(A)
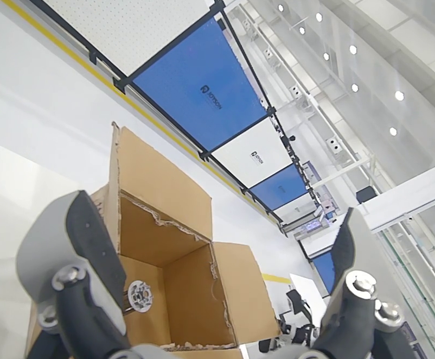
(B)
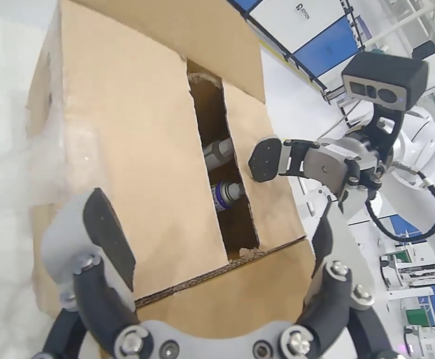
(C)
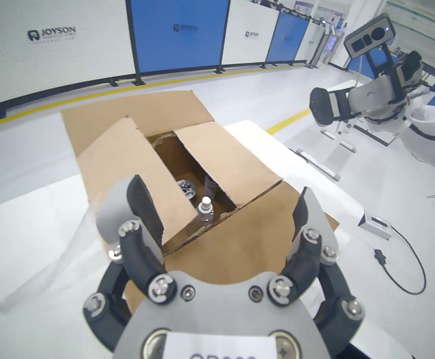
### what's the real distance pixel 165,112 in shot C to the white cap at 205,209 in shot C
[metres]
It's about 0.25 m.

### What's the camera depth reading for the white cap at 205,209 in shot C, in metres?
I'd estimate 0.29 m.

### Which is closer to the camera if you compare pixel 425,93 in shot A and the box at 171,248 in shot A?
Going with the box at 171,248 in shot A.

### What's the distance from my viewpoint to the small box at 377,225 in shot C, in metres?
It's 1.13 m away.

